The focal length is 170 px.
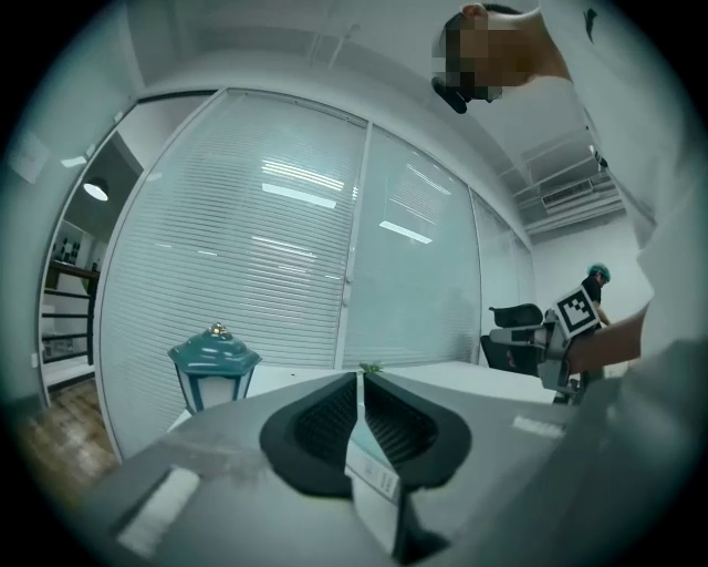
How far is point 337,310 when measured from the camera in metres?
0.671

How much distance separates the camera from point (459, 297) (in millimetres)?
984

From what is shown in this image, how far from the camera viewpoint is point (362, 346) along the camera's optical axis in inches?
27.54

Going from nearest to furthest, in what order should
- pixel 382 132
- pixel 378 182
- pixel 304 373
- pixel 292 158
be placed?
pixel 304 373 → pixel 292 158 → pixel 378 182 → pixel 382 132

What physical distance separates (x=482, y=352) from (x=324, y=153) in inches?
65.34

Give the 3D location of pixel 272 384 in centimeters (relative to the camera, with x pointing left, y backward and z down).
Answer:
(23.1, -38.9, 26.8)

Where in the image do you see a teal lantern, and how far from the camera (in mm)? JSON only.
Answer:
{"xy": [214, 364], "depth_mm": 99}

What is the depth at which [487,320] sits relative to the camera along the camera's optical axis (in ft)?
3.574

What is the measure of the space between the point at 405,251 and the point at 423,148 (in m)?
0.971

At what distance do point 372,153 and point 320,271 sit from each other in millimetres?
815

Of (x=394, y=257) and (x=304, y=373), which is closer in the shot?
(x=304, y=373)

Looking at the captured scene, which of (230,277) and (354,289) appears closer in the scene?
(230,277)

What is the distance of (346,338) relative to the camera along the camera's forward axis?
0.675 meters

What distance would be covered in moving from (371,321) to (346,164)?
32.55 inches

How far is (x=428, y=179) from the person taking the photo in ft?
3.364

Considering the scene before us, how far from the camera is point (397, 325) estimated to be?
0.781 m

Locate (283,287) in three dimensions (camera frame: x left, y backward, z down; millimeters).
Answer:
(278, -599, 3)

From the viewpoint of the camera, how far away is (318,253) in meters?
0.668
